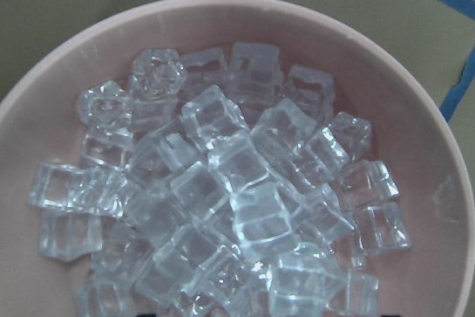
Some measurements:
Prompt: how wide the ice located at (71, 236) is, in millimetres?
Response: 28 mm

